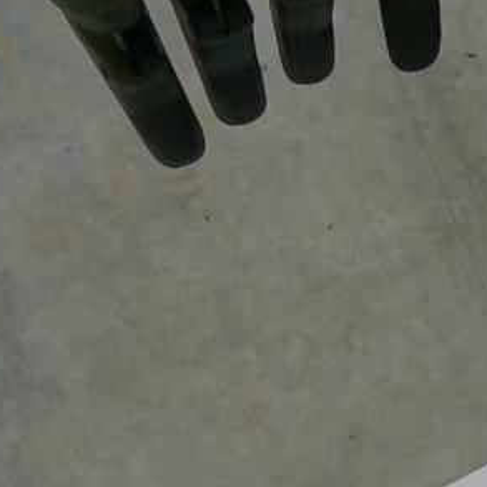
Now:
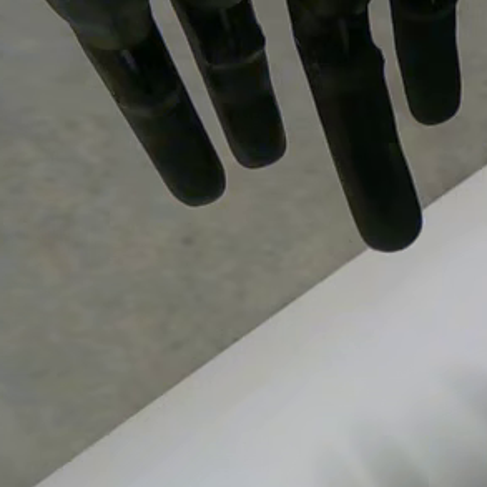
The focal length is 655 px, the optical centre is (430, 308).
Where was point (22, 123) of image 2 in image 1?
[251, 335]
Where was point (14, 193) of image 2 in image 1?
[233, 386]
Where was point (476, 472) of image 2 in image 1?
out of view
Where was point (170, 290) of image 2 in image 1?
[329, 474]
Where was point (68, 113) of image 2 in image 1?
[286, 332]
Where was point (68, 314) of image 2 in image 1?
[249, 483]
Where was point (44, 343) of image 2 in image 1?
out of view
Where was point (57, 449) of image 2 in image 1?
out of view
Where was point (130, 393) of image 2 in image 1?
out of view
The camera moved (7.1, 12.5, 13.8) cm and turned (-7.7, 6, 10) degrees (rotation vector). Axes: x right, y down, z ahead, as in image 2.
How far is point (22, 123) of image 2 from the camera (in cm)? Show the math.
Same point in image 1: (251, 335)
Lens distortion: too large to triangulate
Estimated depth ≈ 52.0 cm
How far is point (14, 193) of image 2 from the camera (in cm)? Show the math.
Same point in image 1: (233, 386)
Lens distortion: too large to triangulate
Estimated depth ≈ 52.7 cm
